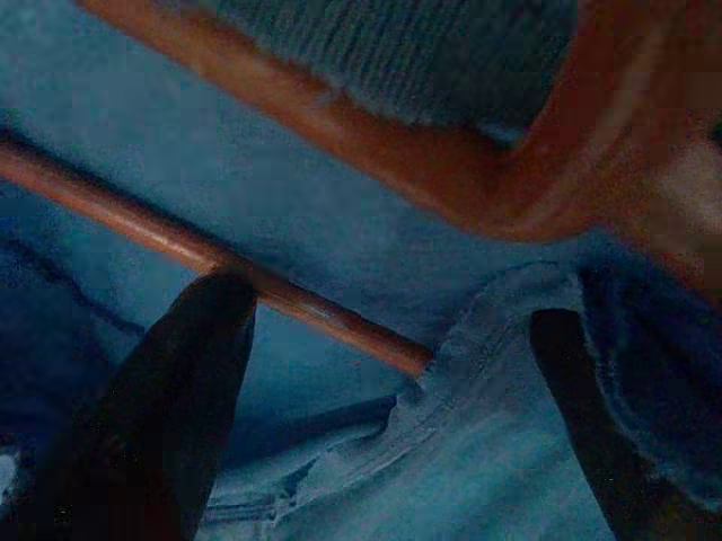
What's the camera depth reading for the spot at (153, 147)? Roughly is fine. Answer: The depth is 88 millimeters.
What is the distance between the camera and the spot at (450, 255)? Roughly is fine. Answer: Estimated at 93 millimeters.
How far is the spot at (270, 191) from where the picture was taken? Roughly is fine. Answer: About 91 millimeters.
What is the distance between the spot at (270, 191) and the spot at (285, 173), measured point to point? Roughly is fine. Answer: ~6 millimeters
